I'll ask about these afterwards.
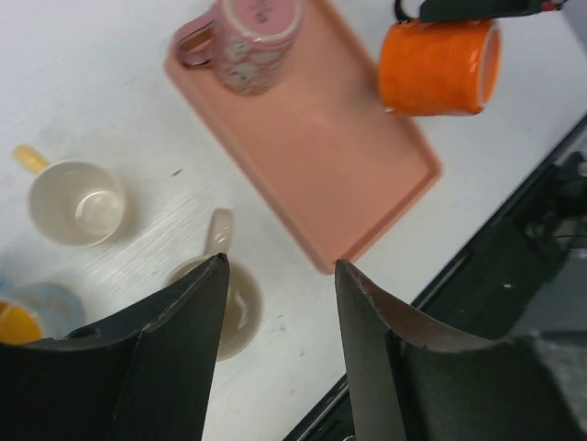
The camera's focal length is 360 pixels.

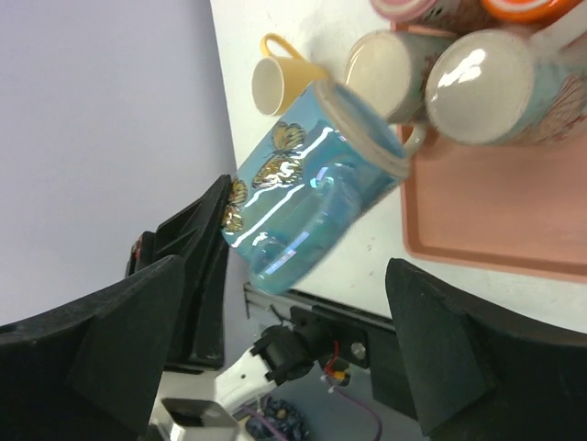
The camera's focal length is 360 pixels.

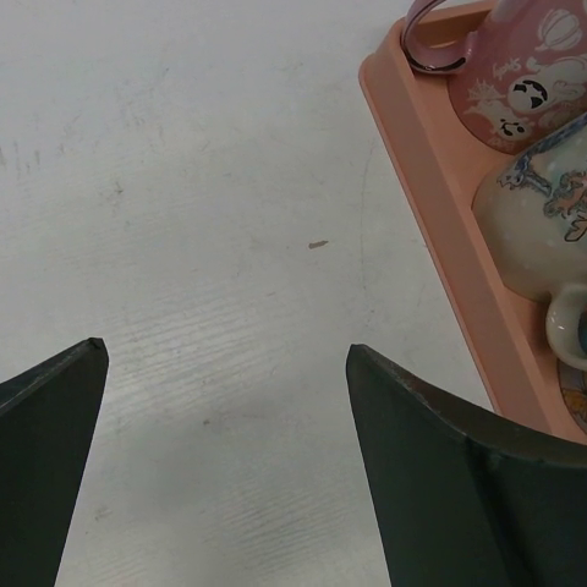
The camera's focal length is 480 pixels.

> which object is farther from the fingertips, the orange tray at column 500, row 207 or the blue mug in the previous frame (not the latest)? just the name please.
The orange tray
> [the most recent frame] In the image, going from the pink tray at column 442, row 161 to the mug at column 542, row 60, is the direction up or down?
Up
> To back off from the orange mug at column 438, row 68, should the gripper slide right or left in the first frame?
Left
